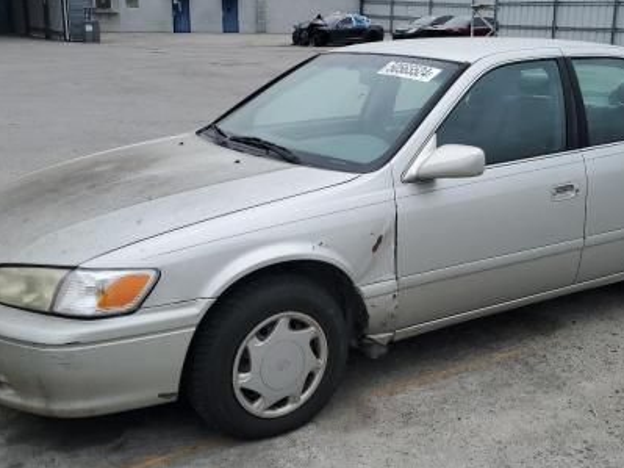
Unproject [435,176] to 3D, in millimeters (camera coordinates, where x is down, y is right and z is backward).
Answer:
(-238, 510, -3357)

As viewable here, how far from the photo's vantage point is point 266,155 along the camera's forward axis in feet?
12.2

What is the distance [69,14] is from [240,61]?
35.7 feet

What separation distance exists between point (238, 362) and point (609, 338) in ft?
7.12

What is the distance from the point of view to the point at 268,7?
47.8 metres

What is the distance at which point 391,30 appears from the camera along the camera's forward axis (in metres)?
45.7

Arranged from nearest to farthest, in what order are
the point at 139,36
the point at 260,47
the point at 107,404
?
the point at 107,404 → the point at 260,47 → the point at 139,36

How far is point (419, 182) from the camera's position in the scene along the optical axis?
3.44 m

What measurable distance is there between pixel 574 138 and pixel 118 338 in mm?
2419

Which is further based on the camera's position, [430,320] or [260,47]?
[260,47]

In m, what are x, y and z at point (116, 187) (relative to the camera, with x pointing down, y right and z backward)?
(-0.20, -0.82, -3.47)

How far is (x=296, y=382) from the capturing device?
3.26m

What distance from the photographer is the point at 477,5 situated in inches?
1214

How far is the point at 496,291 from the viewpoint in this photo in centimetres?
381

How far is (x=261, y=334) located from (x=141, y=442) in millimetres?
666

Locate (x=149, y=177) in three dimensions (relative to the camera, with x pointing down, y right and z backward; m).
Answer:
(-0.24, -0.70, -3.55)

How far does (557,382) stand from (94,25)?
31601mm

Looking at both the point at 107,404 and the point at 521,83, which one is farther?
the point at 521,83

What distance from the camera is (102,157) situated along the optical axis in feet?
13.7

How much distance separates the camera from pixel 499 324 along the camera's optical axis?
14.5 feet

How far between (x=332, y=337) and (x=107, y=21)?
41.8 m

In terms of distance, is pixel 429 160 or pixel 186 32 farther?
pixel 186 32

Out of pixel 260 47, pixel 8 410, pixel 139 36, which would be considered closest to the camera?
pixel 8 410
